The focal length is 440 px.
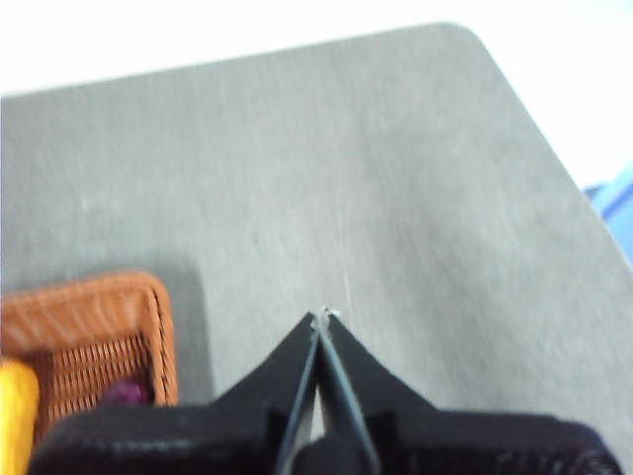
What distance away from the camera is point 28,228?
46.5 centimetres

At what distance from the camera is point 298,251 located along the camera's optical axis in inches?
18.31

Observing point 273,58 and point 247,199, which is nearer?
point 247,199

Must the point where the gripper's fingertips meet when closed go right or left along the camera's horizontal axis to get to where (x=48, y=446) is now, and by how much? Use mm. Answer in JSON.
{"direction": "left", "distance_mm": 33}

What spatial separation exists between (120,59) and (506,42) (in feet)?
1.898

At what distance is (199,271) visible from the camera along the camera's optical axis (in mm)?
450

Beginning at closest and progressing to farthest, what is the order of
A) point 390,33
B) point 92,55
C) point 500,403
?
1. point 500,403
2. point 92,55
3. point 390,33

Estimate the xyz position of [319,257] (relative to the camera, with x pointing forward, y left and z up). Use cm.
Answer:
(46.3, 0.5, -2.3)

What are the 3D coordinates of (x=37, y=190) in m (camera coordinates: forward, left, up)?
(0.488, 0.313, 0.050)

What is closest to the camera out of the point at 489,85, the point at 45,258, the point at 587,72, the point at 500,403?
the point at 500,403

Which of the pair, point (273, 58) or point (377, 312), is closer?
point (377, 312)

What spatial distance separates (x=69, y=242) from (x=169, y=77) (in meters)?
0.251

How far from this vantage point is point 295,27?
0.589 metres

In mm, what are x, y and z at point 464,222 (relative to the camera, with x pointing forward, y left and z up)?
(490, -154, 15)

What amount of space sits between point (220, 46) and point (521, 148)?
402mm

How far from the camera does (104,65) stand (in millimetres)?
557

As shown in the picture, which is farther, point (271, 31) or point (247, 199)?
point (271, 31)

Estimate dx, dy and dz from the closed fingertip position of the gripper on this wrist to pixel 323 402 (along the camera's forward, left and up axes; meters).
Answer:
(-0.013, 0.000, -0.019)

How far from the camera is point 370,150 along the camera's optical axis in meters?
0.536

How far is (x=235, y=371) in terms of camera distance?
0.403 m

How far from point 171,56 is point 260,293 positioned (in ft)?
1.124

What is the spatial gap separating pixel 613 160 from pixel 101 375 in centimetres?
128.9

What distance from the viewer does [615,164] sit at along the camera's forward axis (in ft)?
3.967

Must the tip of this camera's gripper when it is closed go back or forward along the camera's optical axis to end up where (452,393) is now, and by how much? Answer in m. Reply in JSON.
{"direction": "forward", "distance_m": 0.267}

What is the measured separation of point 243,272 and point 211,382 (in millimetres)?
109

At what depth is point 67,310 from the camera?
0.370 metres

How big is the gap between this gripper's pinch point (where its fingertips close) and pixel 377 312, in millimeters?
310
